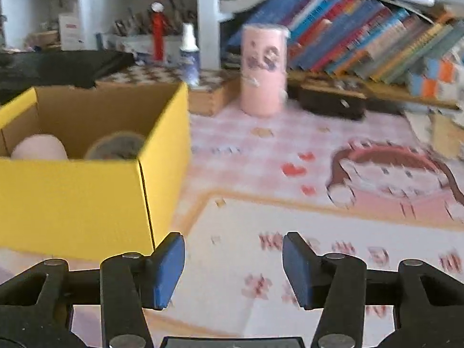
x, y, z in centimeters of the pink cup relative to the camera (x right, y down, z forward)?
[5.7, -19.6, 59.8]
